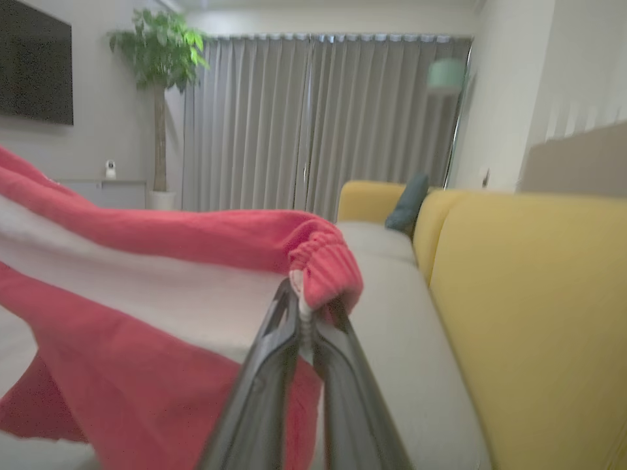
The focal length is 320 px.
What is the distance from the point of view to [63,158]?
244.5 cm

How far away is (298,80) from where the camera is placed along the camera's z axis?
3.546 meters

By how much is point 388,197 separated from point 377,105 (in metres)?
1.336

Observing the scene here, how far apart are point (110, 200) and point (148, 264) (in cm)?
284.6

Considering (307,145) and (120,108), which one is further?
(307,145)

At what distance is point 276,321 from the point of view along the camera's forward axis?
0.082 m

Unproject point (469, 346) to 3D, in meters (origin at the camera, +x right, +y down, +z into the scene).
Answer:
(0.320, 0.230, 0.651)

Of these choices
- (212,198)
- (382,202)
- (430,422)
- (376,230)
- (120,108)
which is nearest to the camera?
(430,422)

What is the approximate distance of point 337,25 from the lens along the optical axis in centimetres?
337.4

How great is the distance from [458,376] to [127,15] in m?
3.663

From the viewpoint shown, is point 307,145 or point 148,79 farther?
point 307,145

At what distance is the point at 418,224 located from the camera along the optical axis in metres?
2.022

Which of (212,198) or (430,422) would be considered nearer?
(430,422)

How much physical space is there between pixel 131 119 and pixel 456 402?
3487 millimetres

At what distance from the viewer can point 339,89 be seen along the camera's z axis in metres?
3.474

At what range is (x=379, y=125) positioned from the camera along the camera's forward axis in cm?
343.5

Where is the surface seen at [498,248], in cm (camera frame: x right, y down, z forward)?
(36.9, 2.7, 64.9)

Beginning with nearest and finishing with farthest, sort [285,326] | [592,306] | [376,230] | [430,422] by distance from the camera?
[285,326]
[592,306]
[430,422]
[376,230]

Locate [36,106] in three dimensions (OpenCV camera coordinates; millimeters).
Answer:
(-1880, -880, 2135)

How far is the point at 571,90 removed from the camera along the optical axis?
136.6 centimetres

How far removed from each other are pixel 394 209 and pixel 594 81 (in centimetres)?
122.8

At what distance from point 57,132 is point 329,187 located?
8.052 ft

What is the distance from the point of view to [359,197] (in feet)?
8.732
